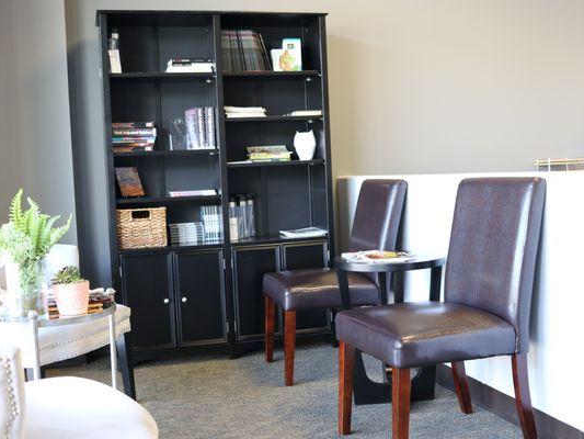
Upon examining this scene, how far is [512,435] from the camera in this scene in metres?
3.00

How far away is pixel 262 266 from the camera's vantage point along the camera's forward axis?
4.58m

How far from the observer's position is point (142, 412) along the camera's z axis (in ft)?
6.64

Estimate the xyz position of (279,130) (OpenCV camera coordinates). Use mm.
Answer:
(-76, -561, 4984)

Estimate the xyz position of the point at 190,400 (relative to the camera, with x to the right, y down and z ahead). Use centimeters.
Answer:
(-48, 84, 370)

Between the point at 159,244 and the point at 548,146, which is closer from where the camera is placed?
the point at 159,244

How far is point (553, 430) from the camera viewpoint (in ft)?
9.49

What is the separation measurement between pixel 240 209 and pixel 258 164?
307 millimetres

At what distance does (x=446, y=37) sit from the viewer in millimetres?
5313

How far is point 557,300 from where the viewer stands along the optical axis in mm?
2837

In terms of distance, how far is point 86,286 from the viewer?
2.72m

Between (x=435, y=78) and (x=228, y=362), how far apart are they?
92.2 inches

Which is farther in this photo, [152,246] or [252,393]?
[152,246]

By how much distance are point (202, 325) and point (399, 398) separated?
6.69 feet

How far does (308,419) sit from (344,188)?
1.95 metres

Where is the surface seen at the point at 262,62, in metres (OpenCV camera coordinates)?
(-0.18, -0.94, 4.76)

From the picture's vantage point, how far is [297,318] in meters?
4.63

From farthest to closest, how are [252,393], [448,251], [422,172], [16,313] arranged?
[422,172]
[252,393]
[448,251]
[16,313]

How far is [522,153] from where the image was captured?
5.49m

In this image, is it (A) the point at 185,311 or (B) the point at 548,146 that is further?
(B) the point at 548,146

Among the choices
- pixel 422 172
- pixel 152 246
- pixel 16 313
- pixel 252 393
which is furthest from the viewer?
pixel 422 172

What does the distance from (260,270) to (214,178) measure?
68 centimetres

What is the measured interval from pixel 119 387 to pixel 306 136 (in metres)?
1.81
